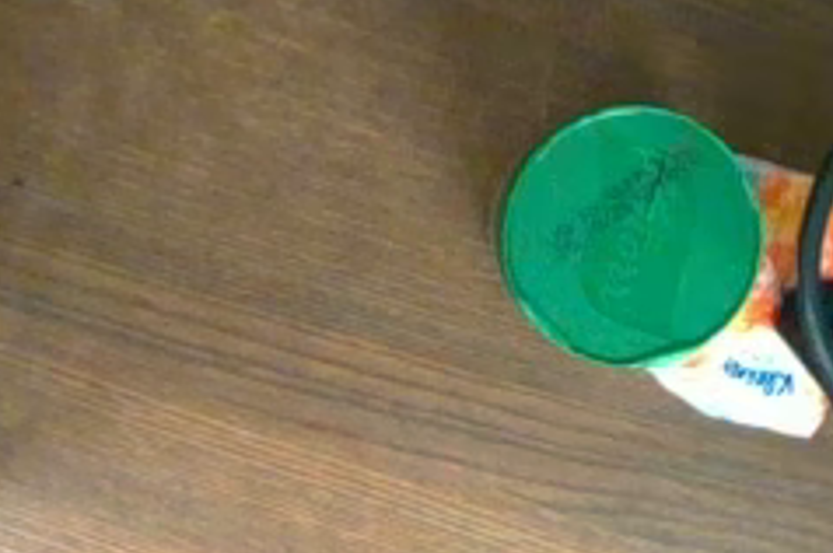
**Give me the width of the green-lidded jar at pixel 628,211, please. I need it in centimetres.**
6.5 cm.

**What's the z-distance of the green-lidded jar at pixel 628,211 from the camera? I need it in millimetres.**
286 mm.

